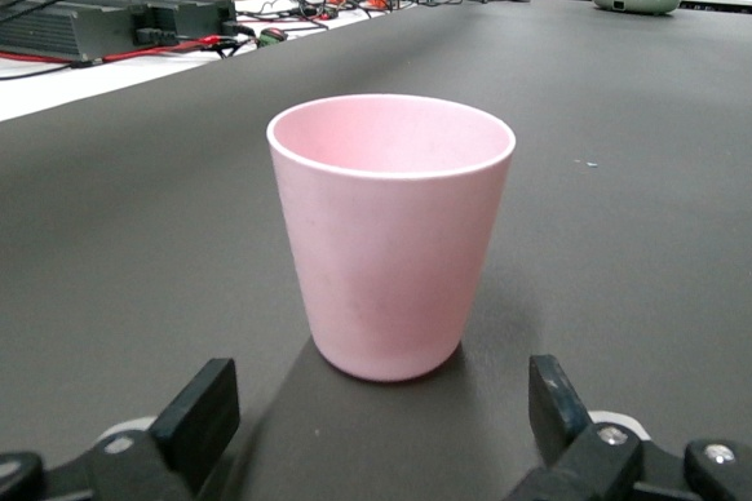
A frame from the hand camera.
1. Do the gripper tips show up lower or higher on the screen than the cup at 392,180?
lower
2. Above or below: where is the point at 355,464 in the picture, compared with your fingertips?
below
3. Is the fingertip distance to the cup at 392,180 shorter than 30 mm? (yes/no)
no
